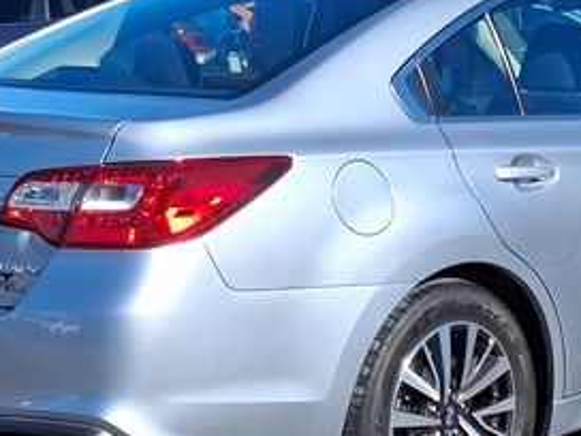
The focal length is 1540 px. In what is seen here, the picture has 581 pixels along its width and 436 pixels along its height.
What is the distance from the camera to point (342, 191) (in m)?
3.92

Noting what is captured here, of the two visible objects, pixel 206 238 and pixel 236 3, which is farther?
pixel 236 3

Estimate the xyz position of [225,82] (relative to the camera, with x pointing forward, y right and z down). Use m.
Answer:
(4.27, -0.18, -0.37)

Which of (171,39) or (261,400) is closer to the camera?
(261,400)

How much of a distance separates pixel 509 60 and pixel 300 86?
0.84 m

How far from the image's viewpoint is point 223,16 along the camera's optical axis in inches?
187

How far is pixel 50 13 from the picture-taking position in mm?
11008

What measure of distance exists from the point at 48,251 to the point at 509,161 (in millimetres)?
1349

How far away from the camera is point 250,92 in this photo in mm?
4058

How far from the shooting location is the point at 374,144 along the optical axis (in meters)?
4.05

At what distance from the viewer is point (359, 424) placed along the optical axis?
3962 mm

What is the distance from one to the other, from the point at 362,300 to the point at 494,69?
1.00 metres

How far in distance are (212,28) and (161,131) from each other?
0.98 metres

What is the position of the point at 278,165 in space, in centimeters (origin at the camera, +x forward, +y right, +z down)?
(384, -3, -13)

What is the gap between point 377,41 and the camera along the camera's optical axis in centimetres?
428

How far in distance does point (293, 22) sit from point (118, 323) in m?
1.29

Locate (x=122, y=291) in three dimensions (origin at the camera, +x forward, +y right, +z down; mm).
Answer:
(3647, -392, 173)

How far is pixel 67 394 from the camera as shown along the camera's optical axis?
3689mm

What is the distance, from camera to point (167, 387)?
3.68m

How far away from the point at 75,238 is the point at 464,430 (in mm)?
1254
